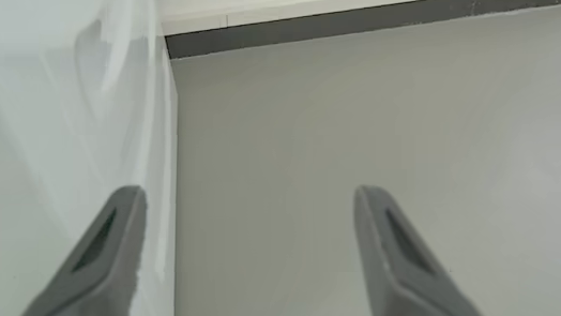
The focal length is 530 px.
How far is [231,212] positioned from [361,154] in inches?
7.48

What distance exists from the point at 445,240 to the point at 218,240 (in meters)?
0.26

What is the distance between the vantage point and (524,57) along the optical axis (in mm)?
836

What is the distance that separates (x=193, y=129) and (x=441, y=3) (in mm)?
465

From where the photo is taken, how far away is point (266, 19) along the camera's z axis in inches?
34.63

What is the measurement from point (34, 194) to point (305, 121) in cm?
54.9

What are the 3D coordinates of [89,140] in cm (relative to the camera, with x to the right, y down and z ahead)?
(-12.0, -1.1, 32.5)

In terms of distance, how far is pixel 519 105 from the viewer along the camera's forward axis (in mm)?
755

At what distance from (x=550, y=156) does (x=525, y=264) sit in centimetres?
17.7

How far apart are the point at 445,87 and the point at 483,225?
0.851ft

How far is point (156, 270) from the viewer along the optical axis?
0.49 meters

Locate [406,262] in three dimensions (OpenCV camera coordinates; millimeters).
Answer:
(22, 18, 94)

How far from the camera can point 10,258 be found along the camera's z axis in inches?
10.76

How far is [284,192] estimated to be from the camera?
0.67 m

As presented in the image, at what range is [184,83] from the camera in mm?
864

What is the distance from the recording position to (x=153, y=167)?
525mm

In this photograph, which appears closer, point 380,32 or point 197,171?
point 197,171

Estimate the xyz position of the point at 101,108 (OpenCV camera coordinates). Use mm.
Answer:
(-125, -35, 362)

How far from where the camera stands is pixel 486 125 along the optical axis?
0.73m
